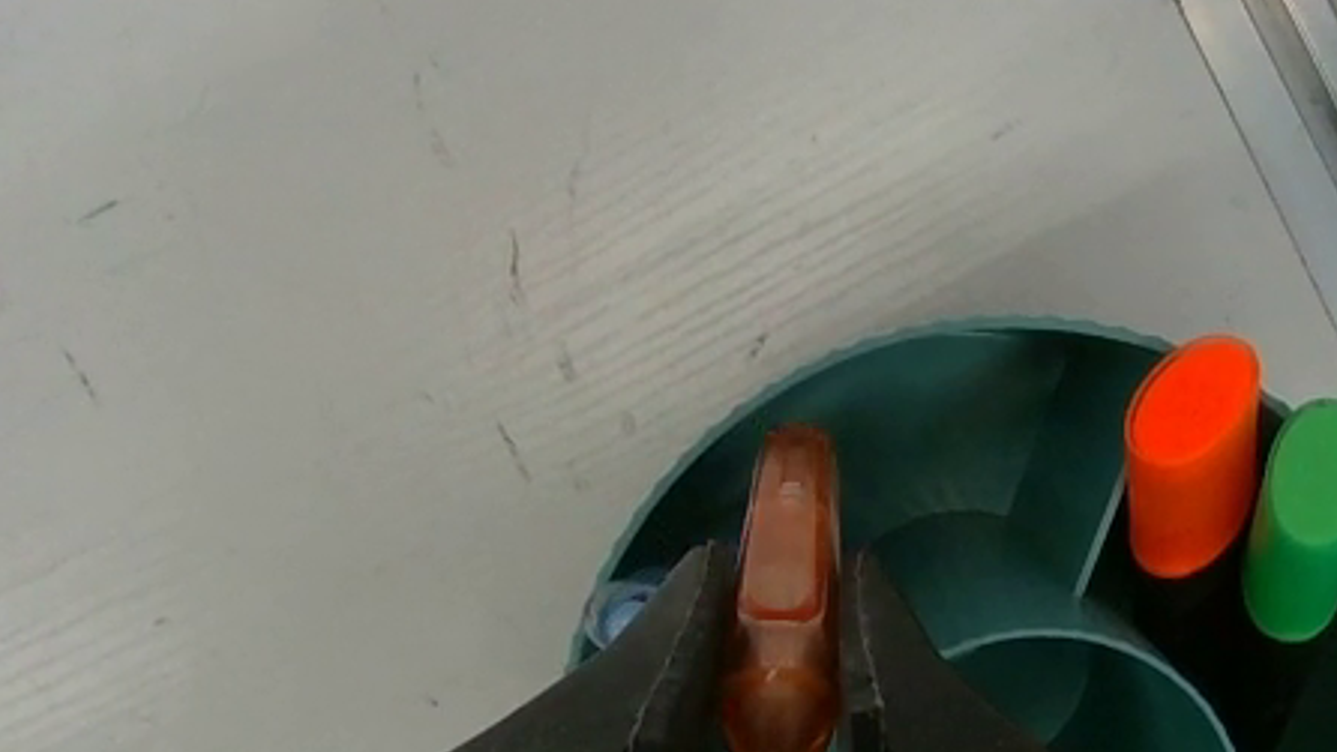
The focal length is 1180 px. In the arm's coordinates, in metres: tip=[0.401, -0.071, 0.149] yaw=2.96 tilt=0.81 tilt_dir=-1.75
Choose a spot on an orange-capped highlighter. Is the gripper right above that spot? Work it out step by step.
Orange-capped highlighter: pixel (1191, 411)
Spot straight below the gripper: (787, 582)
Gap right in the picture ~ 0.057 m
Gap up in the picture ~ 0.022 m
Picture right, in the arm's axes = (cos(yaw), sin(yaw)) = (cos(2.96), sin(2.96)) = (-0.984, 0.181)
Picture up, in the arm's axes = (-sin(yaw), cos(yaw)) = (-0.181, -0.984)
Move = gap right * picture right + gap up * picture up = 0.057 * (-0.984, 0.181) + 0.022 * (-0.181, -0.984) = (-0.060, -0.011) m
New position = tip + move = (0.401, -0.071) + (-0.060, -0.011) = (0.341, -0.082) m
Length of the move = sqrt((-0.060)**2 + (-0.011)**2) = 0.061 m
Lined up (within 0.02 m)? 0.061 >= 0.02, so no
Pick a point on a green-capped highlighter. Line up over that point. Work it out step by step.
Green-capped highlighter: pixel (1320, 477)
Spot straight below the gripper: (787, 582)
Gap right in the picture ~ 0.075 m
Gap up in the picture ~ 0.013 m
Picture right, in the arm's axes = (cos(yaw), sin(yaw)) = (cos(2.96), sin(2.96)) = (-0.984, 0.181)
Picture up, in the arm's axes = (-sin(yaw), cos(yaw)) = (-0.181, -0.984)
Move = gap right * picture right + gap up * picture up = 0.075 * (-0.984, 0.181) + 0.013 * (-0.181, -0.984) = (-0.076, 0.001) m
New position = tip + move = (0.401, -0.071) + (-0.076, 0.001) = (0.325, -0.070) m
Length of the move = sqrt((-0.076)**2 + 0.001**2) = 0.076 m
Already lined up (within 0.02 m)? 0.076 >= 0.02, so no
